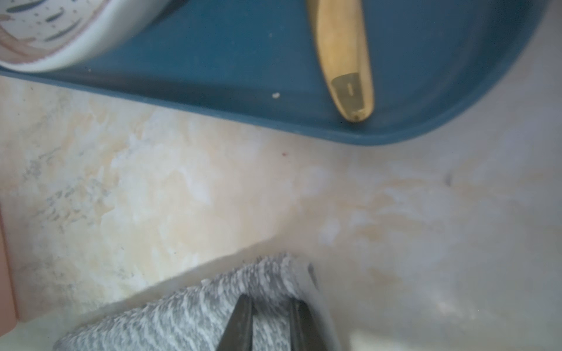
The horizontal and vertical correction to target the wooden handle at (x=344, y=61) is 2.2 cm to the right and 9.3 cm up.
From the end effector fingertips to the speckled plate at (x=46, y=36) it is 16.0 cm.
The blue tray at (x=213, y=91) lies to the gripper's left.
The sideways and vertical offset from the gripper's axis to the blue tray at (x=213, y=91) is 3.2 cm to the left and 8.2 cm up.
